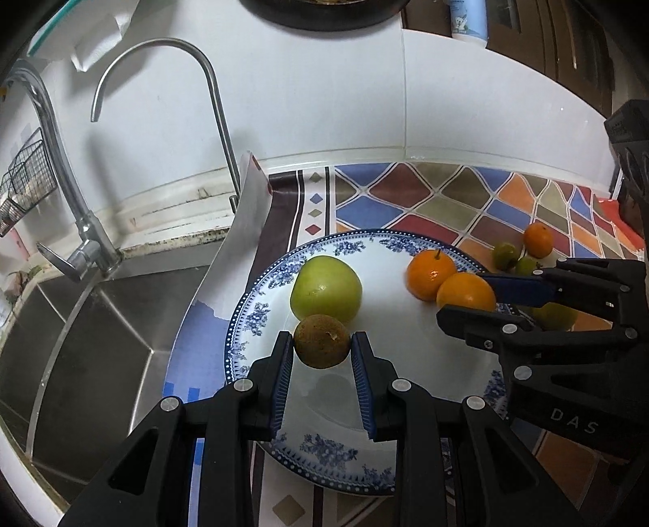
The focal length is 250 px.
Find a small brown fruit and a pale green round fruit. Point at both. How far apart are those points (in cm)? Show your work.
Small brown fruit: pixel (321, 337), depth ≈ 11.2 cm
Pale green round fruit: pixel (327, 286), depth ≈ 15.0 cm
Offset in the image plane ≈ 2.2 cm
Depth offset = 15.0 - 11.2 = 3.8 cm
Distance = sqrt(offset in the image plane^2 + depth offset^2) = sqrt(2.2^2 + 3.8^2) = 4.4 cm
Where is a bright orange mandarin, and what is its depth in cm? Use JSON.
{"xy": [429, 268], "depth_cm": 17.0}
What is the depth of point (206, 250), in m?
0.307
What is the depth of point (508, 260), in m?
0.190
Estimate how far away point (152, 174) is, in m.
0.313
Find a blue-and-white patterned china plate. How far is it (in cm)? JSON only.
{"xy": [323, 443], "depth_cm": 11.2}
